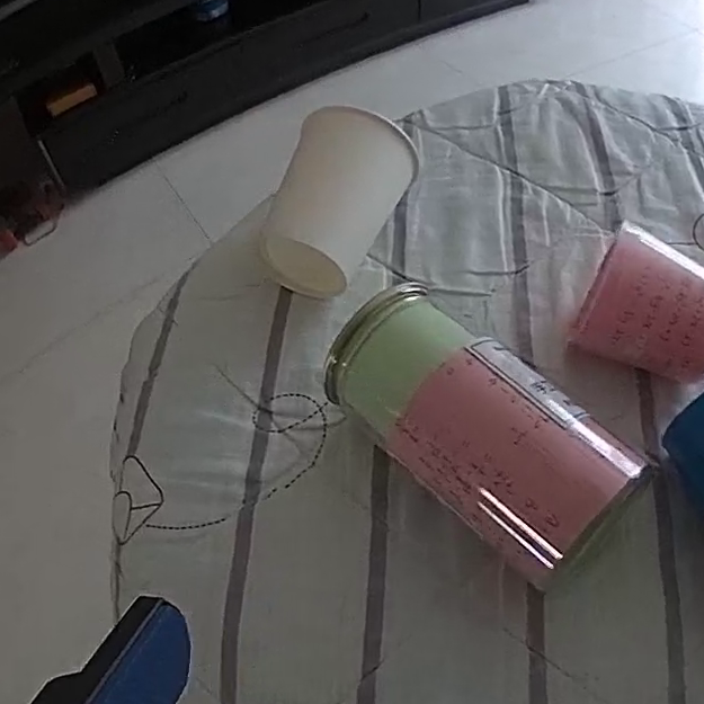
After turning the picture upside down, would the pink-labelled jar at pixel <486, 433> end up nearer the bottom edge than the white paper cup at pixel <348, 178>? no
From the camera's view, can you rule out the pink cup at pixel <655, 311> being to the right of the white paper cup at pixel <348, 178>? no
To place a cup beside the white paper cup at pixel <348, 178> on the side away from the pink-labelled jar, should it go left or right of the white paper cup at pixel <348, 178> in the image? left
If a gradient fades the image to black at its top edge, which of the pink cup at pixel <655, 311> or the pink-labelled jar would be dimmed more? the pink cup
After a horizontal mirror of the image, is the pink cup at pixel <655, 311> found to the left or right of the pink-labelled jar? left
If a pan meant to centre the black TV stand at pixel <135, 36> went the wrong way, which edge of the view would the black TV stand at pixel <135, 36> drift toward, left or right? left
